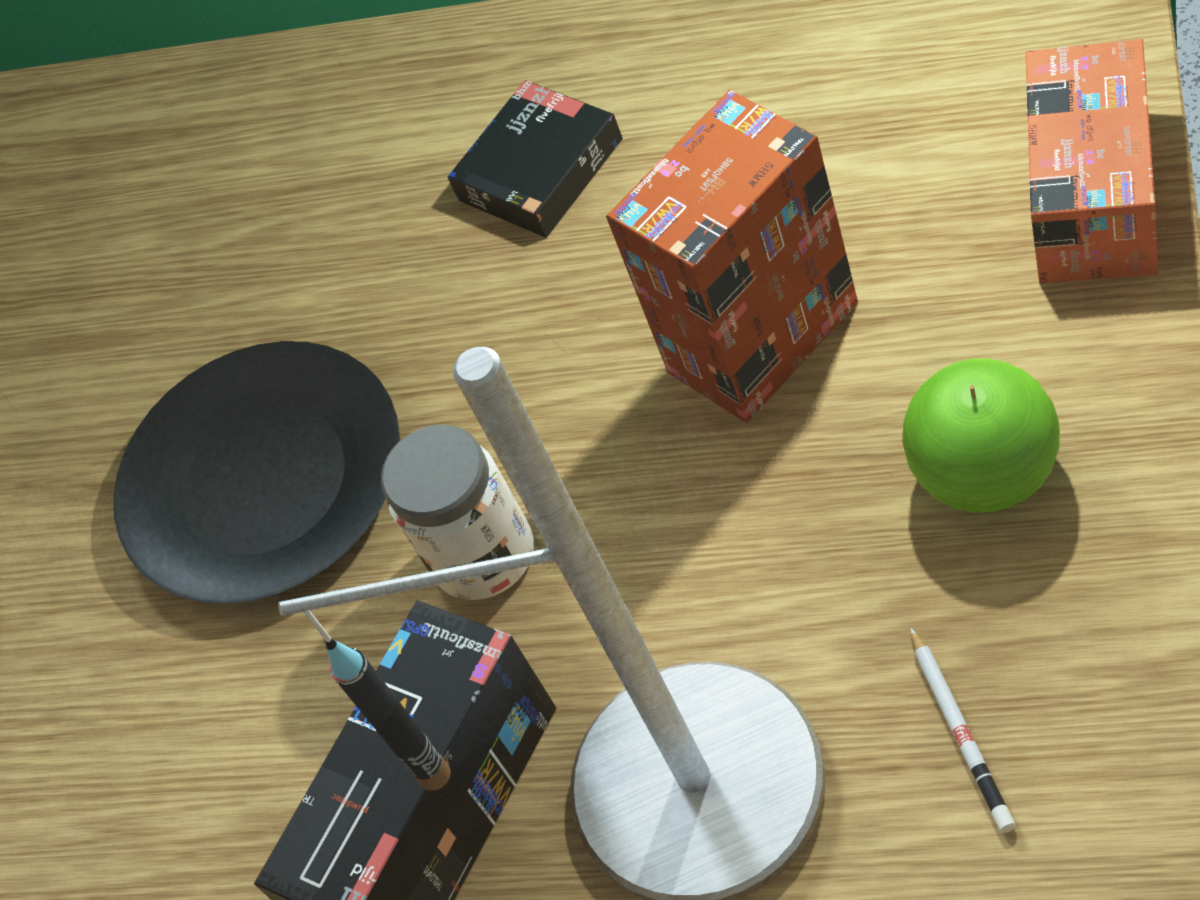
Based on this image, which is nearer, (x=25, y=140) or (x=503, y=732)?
(x=503, y=732)

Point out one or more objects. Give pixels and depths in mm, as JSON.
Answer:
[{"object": "box", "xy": [736, 253], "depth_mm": 1122}]

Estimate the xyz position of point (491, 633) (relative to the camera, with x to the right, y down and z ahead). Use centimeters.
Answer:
(-5.6, 9.5, 108.6)

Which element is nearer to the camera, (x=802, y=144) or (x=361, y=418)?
(x=802, y=144)

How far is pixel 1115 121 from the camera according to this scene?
46.84 inches

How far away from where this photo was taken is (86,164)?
1.473m

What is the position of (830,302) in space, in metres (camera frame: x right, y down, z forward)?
(0.135, -0.086, 1.225)

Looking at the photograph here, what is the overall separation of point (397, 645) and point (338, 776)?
76 millimetres

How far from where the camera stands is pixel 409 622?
110.2 centimetres

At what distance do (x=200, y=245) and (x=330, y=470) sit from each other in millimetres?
223

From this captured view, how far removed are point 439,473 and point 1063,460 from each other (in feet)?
1.130

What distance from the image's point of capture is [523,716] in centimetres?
112.4

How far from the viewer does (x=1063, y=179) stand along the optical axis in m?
1.178

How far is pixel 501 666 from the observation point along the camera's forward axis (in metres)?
1.084

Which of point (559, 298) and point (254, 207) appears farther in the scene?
point (254, 207)

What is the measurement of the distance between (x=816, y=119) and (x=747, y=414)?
22.6cm

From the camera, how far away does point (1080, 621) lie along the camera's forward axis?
3.640 ft

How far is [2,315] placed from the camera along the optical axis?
1417 millimetres
